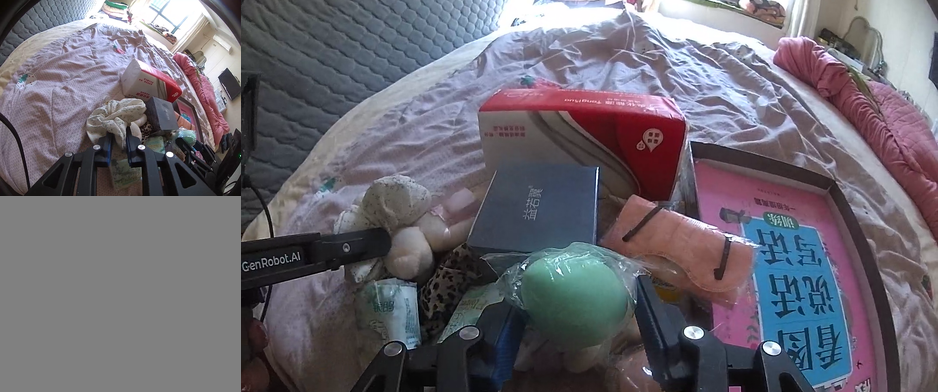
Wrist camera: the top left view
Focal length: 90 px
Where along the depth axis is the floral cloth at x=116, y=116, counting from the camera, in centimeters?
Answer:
11.8
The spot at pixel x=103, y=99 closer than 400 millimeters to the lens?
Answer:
yes
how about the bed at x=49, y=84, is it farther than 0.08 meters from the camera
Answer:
yes
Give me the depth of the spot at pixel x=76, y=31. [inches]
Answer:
12.3
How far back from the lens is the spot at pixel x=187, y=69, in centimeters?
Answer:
85.1
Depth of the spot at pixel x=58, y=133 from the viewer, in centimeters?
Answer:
11.6
